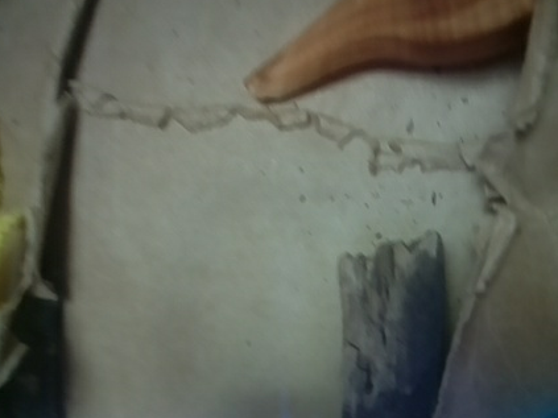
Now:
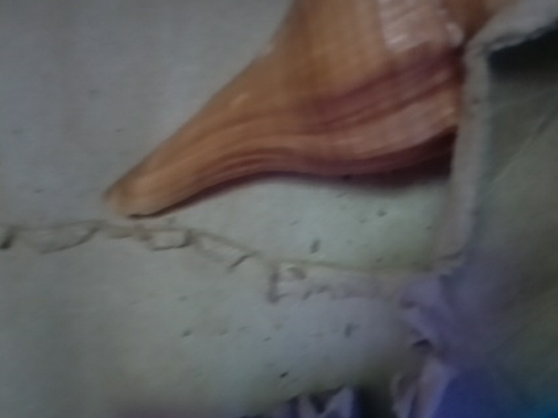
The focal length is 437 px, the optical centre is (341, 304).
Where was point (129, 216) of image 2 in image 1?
[263, 101]
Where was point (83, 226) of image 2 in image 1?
[225, 109]
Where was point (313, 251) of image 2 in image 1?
[408, 131]
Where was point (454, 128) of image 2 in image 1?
[529, 12]
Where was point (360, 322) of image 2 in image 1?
[443, 191]
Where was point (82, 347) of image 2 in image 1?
[216, 207]
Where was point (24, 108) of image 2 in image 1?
[183, 15]
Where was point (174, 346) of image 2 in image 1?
[290, 208]
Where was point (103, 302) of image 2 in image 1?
[236, 171]
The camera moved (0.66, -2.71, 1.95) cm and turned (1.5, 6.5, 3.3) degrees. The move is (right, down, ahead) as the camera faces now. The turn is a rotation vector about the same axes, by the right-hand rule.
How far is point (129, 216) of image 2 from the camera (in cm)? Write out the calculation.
In image 1: (263, 101)
Lens distortion: small
Corrected for the turn = (263, 101) rotated by (-1.5, -6.5, -3.3) degrees = (200, 115)
Shift in y = 115 - 216 = -101 px
Pixels from centre = 115 - 304 = -189 px
Depth = (focal length * move down - pixels from centre * move ahead) / shift = (437 * (-2.71) - (-189) * 1.95) / (-101) = (-1184.27 - (-368.55)) / (-101) = -815.72 / (-101) = 8.1 cm
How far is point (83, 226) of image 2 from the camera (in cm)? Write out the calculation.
In image 1: (225, 109)
Lens distortion: too large to triangulate
Depth by eye ~ 7.9 cm
